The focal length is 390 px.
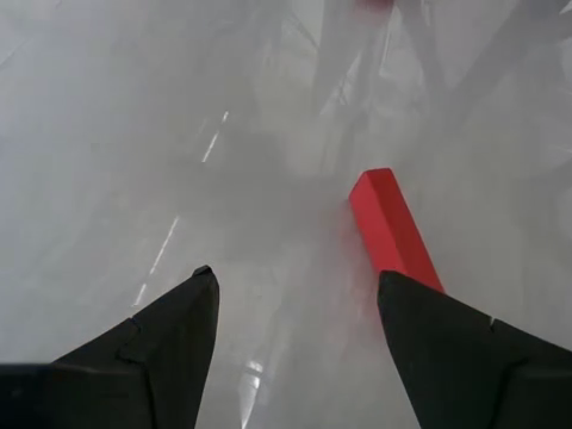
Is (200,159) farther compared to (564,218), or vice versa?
(564,218)

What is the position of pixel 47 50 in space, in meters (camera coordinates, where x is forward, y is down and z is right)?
(0.201, -0.089, -0.130)

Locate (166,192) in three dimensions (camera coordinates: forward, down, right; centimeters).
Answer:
(17.3, -1.0, -5.4)

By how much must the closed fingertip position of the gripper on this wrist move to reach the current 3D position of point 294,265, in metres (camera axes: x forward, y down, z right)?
(0.060, 0.002, -0.001)

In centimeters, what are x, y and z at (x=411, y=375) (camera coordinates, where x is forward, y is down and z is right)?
(8.9, 3.7, 2.9)

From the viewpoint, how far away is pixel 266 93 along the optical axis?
21.9 centimetres

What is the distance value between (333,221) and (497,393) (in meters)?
0.127

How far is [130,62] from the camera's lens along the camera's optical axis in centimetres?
20.9

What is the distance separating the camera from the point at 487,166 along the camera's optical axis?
0.745 ft

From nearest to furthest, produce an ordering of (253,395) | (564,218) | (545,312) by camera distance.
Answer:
(253,395), (545,312), (564,218)

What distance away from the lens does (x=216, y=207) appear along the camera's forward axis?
0.574ft

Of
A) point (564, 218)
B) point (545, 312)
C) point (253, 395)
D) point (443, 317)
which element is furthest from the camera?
point (564, 218)

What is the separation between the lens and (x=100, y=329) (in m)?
0.139

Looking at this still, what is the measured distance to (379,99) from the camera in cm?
23.6

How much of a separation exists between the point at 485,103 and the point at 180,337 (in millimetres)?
254

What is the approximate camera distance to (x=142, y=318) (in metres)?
0.073

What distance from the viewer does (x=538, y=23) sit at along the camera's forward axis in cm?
31.3

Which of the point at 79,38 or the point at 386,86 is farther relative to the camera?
the point at 386,86

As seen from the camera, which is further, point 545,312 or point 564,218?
point 564,218

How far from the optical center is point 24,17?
209mm

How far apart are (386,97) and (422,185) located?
64mm

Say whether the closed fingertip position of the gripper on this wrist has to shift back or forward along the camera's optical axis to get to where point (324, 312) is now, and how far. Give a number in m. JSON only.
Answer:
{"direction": "forward", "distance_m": 0.052}

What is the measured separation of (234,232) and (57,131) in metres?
0.098

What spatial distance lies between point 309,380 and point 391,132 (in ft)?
0.473

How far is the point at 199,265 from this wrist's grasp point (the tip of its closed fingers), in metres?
0.064

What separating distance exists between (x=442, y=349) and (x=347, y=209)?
0.388 ft

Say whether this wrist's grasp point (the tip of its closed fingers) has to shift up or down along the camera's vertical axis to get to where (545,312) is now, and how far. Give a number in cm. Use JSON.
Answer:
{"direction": "down", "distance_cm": 2.6}
